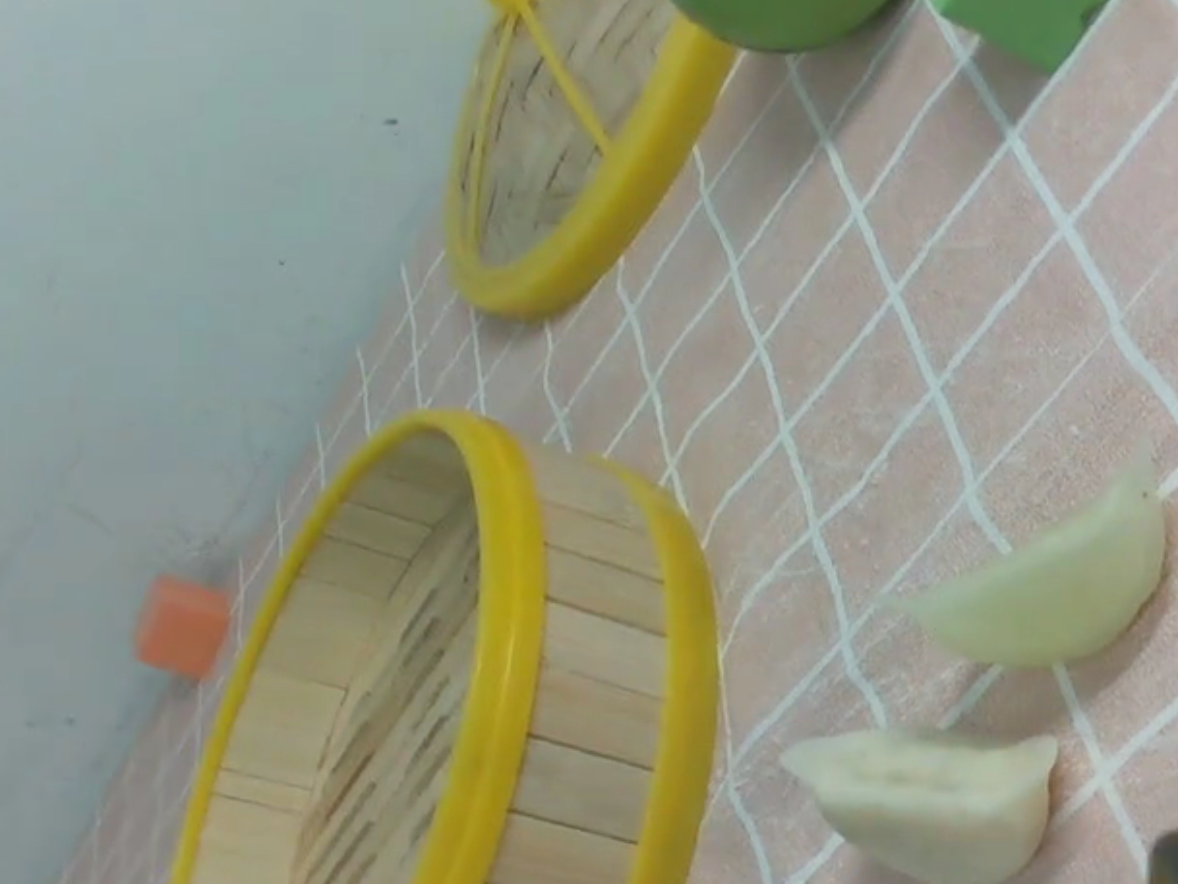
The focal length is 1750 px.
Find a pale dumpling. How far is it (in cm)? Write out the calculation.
Location: (935, 797)
Opposite edges: (913, 877), (920, 730)
Size in the image = sqrt((920 - 913)^2 + (877 - 730)^2) = 147 px
True size: about 3.0 cm
Distance = focal length * true size / size in the image = 1750 * 3.0 / 147 = 35.7 cm
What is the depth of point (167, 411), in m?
0.852
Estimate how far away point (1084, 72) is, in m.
0.394
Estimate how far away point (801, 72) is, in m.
0.517
